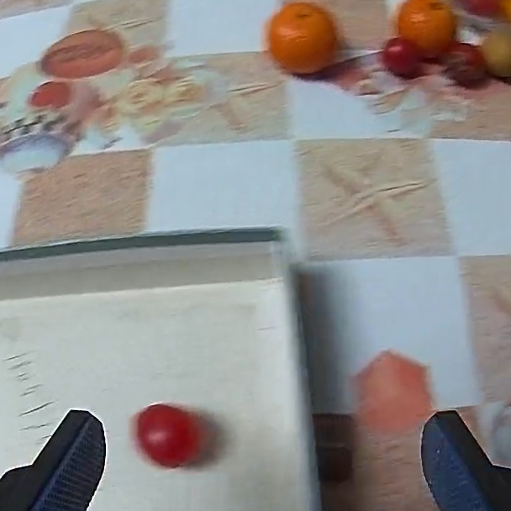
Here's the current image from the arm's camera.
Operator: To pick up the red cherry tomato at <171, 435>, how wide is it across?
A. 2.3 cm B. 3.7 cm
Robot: A
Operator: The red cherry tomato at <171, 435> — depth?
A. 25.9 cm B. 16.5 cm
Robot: B
